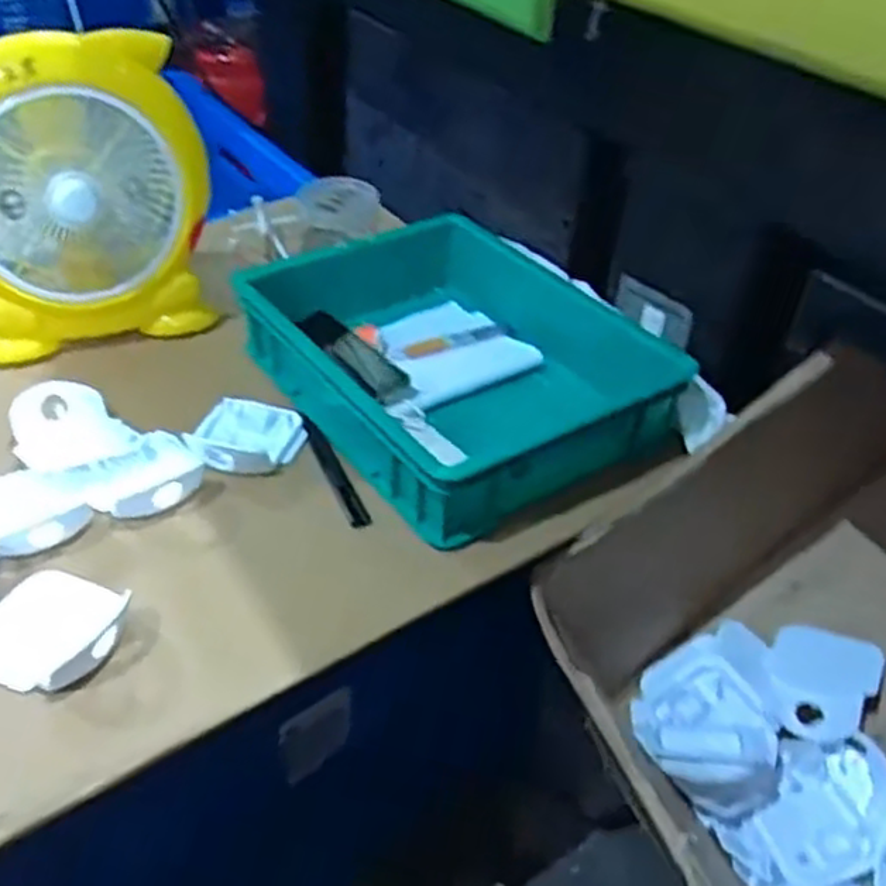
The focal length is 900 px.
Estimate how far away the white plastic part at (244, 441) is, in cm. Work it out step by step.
Edge pixels: (183, 434), (294, 459)
Actual size ≈ 9.6 cm
Size in the image = √((294 − 183)² + (459 − 434)²) = 114 px
Depth = focal length × actual size ÷ size in the image = 900 × 9.6 ÷ 114 = 75.8 cm
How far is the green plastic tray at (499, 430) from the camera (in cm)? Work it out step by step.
Edge pixels: (232, 278), (696, 372)
Actual size ≈ 42.2 cm
Size in the image = √((696 − 232)² + (372 − 278)²) = 473 px
Depth = focal length × actual size ÷ size in the image = 900 × 42.2 ÷ 473 = 80.3 cm
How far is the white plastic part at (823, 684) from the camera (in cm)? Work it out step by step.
Edge pixels: (762, 662), (885, 662)
Actual size ≈ 10.9 cm
Size in the image = 885 − 762 = 123 px
Depth = focal length × actual size ÷ size in the image = 900 × 10.9 ÷ 123 = 79.8 cm
